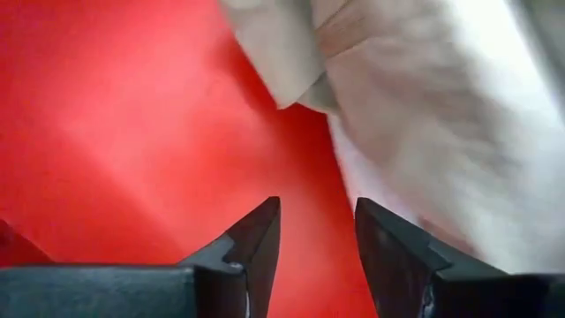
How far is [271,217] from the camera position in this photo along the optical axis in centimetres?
8.5

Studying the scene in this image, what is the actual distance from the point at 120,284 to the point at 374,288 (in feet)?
0.245

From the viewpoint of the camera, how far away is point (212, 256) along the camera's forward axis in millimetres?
62

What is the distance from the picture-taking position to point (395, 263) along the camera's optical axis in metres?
0.073

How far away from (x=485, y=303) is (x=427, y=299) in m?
0.017

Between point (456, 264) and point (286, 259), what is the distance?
16.8 cm

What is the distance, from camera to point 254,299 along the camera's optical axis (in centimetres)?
6.6

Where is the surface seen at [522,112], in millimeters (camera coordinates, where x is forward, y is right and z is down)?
(104, 87, -18)

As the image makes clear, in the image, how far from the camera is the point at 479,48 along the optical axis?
4.07 inches

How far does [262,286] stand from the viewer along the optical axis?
7.5 cm

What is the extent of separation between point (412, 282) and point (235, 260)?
1.59 inches

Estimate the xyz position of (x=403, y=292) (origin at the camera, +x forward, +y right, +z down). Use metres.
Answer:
(0.069, 0.029, 0.032)

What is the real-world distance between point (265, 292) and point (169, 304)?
0.046 meters

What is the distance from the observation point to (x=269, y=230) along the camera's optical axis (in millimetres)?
80

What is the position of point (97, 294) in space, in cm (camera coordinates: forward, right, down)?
(3.6, -2.4, 1.7)

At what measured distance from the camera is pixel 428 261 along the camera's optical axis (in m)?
0.061

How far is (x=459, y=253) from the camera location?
0.209 ft
